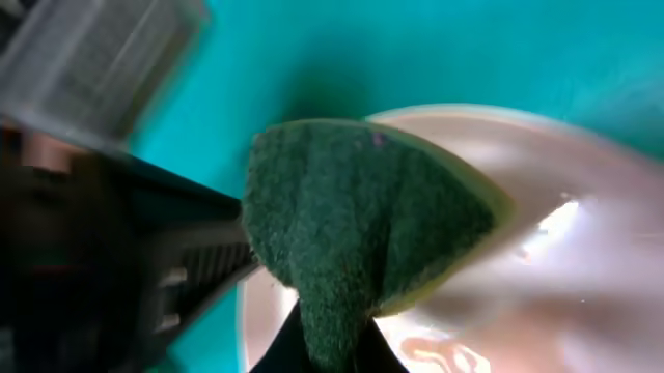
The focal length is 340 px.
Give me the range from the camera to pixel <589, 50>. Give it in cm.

9.8 centimetres

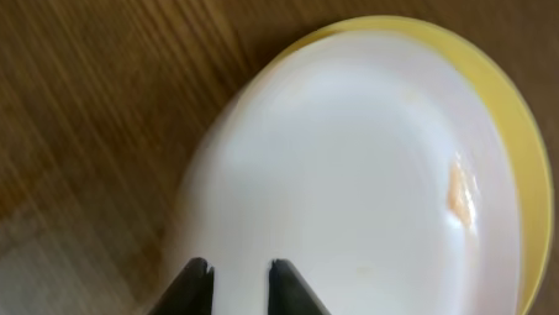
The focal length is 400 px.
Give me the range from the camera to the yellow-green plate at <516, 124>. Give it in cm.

23.4 centimetres

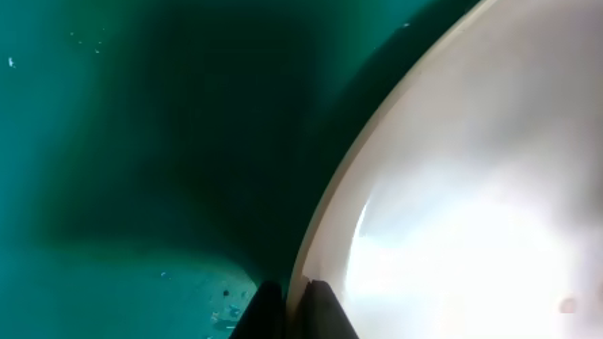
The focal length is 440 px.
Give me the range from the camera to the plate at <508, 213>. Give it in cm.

9.8 centimetres

